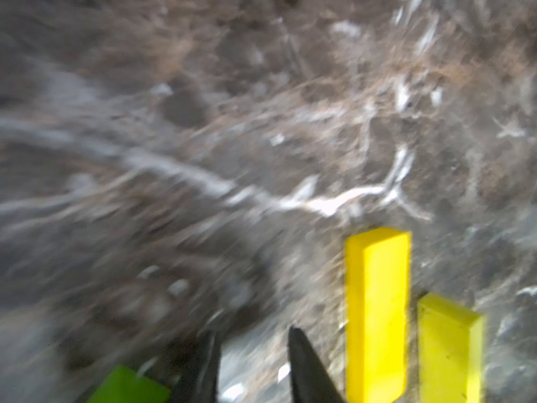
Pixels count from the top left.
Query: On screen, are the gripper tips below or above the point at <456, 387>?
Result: above
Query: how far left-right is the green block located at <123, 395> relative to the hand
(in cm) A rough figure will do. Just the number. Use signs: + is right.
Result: -4
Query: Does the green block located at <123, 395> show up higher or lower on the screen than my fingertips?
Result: lower
